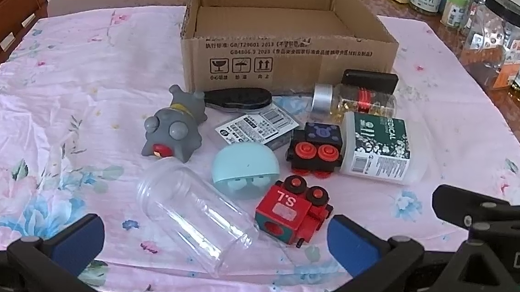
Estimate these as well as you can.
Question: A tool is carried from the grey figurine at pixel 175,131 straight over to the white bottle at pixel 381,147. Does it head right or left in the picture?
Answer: Right.

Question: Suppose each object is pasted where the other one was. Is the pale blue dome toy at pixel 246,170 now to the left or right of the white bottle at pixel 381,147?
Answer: Right.

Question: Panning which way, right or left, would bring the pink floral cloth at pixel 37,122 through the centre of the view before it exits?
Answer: Left.

